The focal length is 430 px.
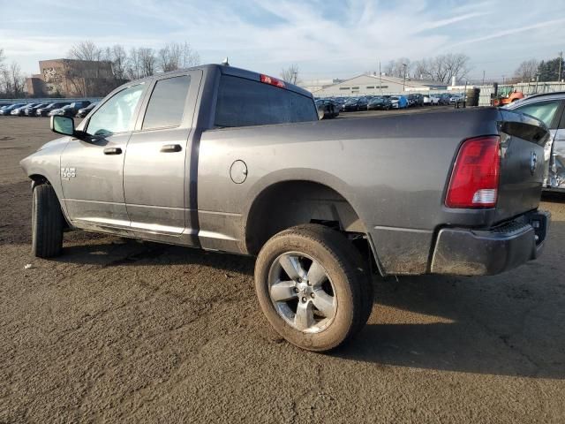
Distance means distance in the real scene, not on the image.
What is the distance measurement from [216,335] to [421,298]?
5.77ft

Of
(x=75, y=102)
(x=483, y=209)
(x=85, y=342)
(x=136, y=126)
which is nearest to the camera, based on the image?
(x=483, y=209)

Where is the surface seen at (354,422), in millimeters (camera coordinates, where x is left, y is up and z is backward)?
(-365, -1069, -2197)

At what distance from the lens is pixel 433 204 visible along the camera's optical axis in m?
2.34

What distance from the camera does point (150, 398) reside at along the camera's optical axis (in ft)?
7.86

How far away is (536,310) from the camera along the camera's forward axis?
11.2 ft

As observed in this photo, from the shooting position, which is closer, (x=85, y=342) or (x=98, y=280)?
(x=85, y=342)

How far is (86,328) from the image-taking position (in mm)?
3180

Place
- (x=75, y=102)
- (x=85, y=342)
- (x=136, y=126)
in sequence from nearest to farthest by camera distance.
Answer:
(x=85, y=342) → (x=136, y=126) → (x=75, y=102)

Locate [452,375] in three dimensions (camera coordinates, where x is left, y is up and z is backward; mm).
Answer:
(-1013, -976, -2578)

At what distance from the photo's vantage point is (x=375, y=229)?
100 inches

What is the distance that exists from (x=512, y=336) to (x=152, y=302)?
2.76 m

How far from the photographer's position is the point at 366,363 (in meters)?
2.71

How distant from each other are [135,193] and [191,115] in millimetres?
857

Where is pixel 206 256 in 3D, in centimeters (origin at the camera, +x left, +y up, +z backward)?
(84, -49, -477)

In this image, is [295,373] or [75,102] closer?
[295,373]

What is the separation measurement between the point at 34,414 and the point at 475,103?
13.4 feet

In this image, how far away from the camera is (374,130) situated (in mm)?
2510

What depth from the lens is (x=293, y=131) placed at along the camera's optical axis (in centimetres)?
284

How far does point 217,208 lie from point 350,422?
5.65 ft

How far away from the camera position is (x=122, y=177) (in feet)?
12.6

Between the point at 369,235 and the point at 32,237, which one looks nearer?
the point at 369,235

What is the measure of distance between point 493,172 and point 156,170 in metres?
2.50
